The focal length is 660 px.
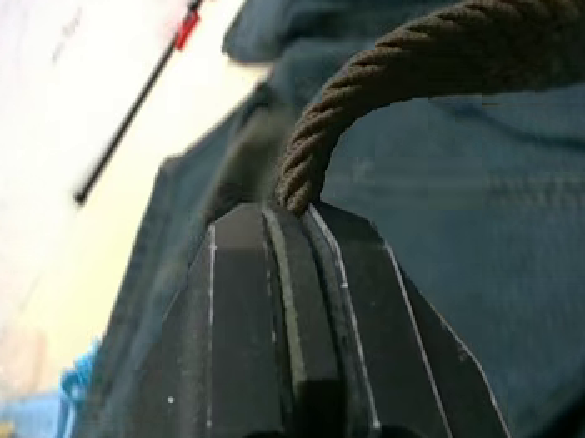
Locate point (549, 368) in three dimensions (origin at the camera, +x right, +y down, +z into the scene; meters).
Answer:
(0.064, 0.037, 0.169)

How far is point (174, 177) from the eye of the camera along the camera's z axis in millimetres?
418

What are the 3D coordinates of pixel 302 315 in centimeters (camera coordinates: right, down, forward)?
(0.1, 1.0, 6.7)

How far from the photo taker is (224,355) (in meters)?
0.061

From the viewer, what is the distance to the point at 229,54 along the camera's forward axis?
1.702 ft

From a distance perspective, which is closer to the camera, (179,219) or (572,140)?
(572,140)

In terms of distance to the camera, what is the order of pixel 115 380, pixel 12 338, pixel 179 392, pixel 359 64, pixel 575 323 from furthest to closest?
pixel 12 338 → pixel 115 380 → pixel 575 323 → pixel 359 64 → pixel 179 392

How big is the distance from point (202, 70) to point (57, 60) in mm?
142

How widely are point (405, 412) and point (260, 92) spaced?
12.52 inches

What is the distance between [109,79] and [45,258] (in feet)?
0.584

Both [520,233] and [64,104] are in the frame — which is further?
[64,104]

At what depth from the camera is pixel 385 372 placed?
6.3 centimetres

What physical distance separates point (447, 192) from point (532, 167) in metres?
0.033

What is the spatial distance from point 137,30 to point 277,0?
25.2 centimetres

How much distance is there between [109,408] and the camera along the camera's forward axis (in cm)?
33.5

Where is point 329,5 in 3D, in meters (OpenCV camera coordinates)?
(0.020, -0.117, 0.356)

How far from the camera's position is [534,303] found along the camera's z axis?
0.183m

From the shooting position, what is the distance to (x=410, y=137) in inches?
10.42

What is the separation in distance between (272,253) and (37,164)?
566 millimetres

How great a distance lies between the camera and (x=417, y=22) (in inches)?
3.61

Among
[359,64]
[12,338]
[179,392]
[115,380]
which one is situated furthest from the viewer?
[12,338]

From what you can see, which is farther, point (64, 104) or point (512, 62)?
point (64, 104)

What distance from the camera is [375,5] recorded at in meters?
0.326
